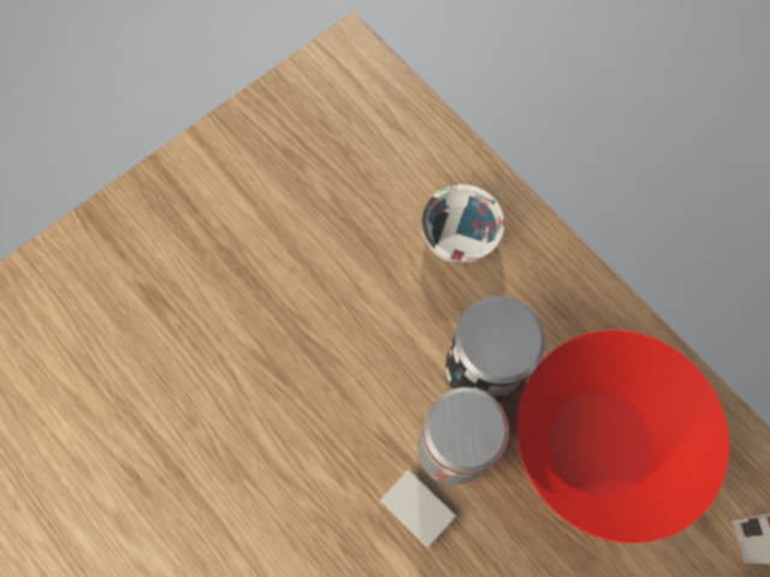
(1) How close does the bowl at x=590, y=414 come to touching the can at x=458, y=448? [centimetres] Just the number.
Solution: 1.4
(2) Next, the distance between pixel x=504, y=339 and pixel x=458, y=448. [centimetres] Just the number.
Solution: 10.0
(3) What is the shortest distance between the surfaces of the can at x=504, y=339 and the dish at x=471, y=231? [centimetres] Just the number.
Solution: 6.0
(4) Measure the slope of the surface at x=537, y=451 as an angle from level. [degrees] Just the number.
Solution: 59
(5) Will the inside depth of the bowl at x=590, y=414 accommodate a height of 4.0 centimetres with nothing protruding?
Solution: yes
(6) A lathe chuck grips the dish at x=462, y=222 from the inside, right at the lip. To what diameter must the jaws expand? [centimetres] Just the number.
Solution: 7.0
